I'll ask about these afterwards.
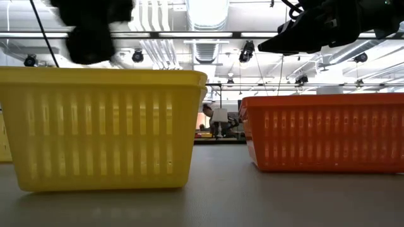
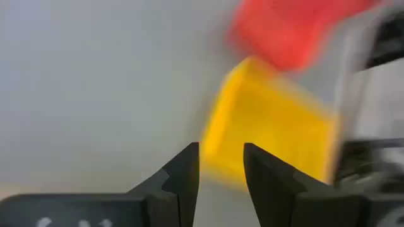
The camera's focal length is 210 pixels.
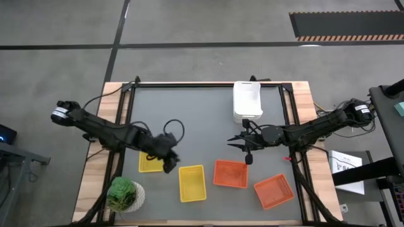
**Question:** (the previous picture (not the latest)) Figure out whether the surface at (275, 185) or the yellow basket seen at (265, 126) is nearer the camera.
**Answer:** the surface at (275, 185)

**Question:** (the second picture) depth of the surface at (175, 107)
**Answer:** 25.1 cm

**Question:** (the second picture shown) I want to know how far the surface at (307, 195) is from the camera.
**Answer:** 5.6 cm

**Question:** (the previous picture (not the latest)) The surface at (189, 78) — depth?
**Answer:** 26.5 cm

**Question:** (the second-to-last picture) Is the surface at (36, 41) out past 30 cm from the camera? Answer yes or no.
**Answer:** no

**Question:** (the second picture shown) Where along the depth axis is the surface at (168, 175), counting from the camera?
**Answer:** 6.9 cm

